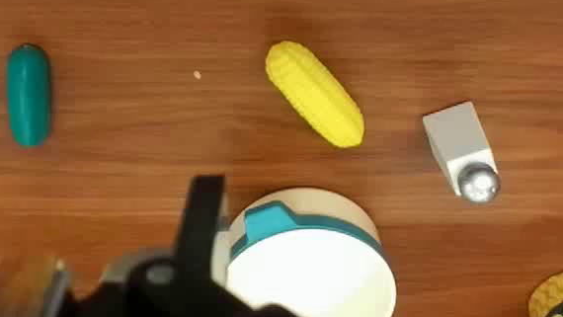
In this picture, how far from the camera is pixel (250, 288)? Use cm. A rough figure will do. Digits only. 51
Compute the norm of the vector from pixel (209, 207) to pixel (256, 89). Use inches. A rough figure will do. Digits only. 15
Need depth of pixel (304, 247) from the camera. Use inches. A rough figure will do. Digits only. 19
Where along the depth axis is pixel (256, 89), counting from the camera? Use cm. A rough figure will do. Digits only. 50
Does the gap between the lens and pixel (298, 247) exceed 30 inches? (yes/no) no
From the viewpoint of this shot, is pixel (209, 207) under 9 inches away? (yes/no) yes
